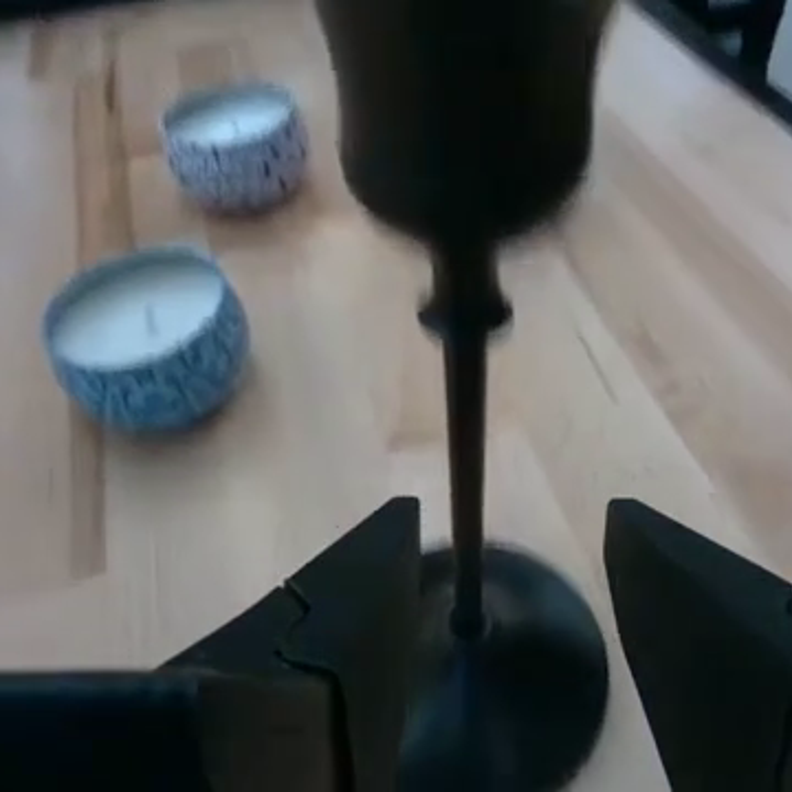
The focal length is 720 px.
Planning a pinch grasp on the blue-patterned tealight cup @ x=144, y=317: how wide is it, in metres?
0.064 m
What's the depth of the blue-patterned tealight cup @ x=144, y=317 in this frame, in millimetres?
250 mm
